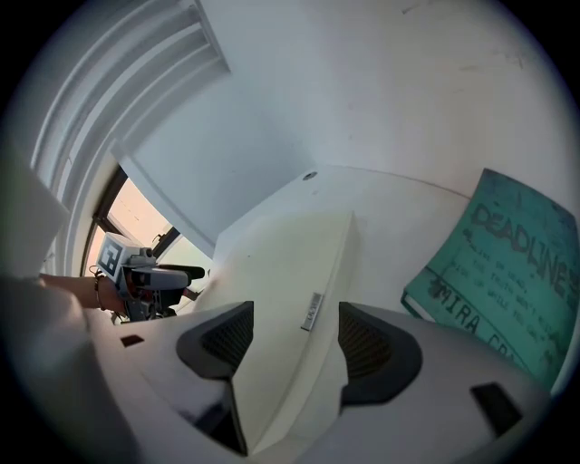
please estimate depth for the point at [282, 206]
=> 50.0 centimeters
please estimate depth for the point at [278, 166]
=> 103.9 centimeters
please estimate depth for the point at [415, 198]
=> 21.7 centimeters
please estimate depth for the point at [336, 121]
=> 34.1 centimeters
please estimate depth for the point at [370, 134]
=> 27.9 centimeters
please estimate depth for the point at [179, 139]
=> 69.5 centimeters
